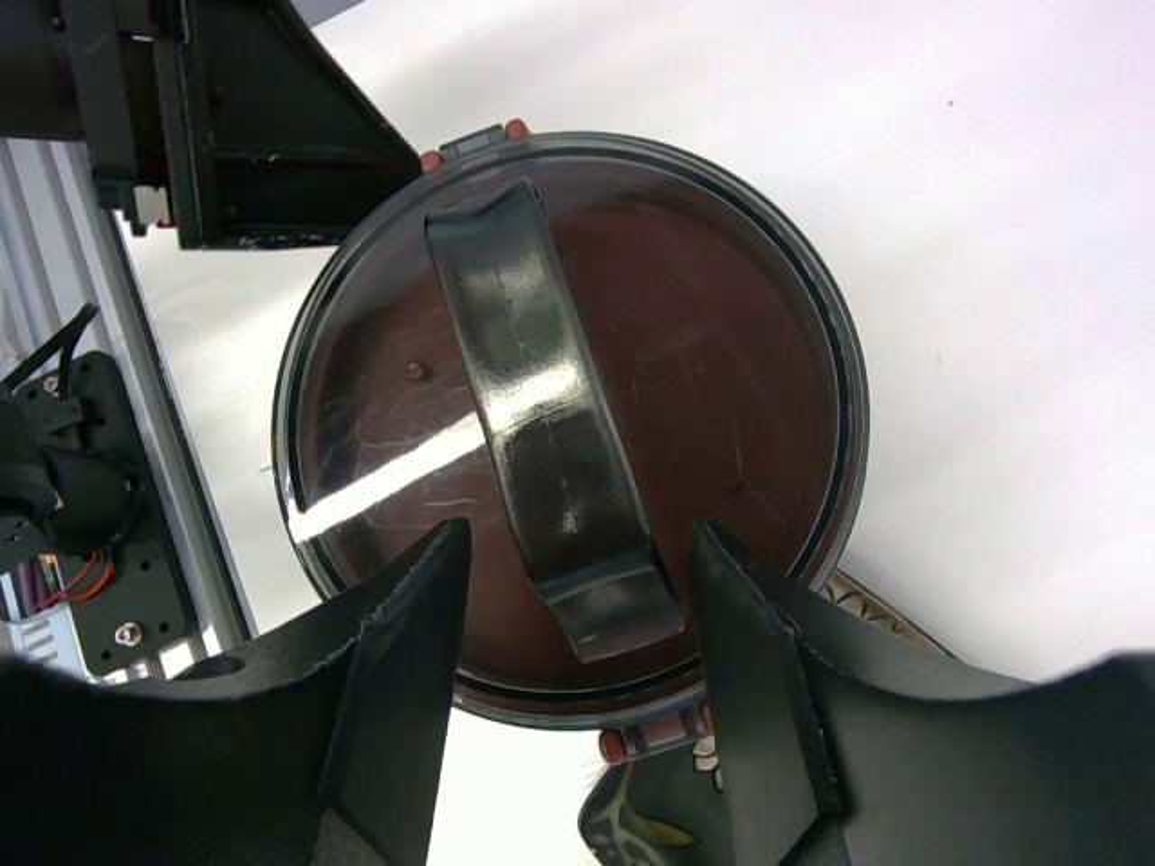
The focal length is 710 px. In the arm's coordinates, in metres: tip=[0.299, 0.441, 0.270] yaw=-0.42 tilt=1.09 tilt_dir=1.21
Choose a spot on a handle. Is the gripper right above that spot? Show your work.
Handle: at (591, 560)
Going straight down, the gripper lands at: (576, 532)
Gap right in the image ≈ 0.006 m
Gap up in the image ≈ -0.007 m
Image right, in the arm's axes = (cos(yaw), sin(yaw)) = (cos(-0.42), sin(-0.42)) = (0.913, -0.408)
Image up, in the arm's axes = (-sin(yaw), cos(yaw)) = (0.408, 0.913)
Move = gap right * image right + gap up * image up = 0.006 * (0.913, -0.408) + (-0.007) * (0.408, 0.913) = (0.003, -0.009) m
Target = tip + move = (0.299, 0.441) + (0.003, -0.009) = (0.302, 0.432) m
Length of the move = sqrt(0.003^2 + (-0.009)^2) = 0.009 m
Lined up (within 0.02 m)? 0.009 < 0.02, so yes
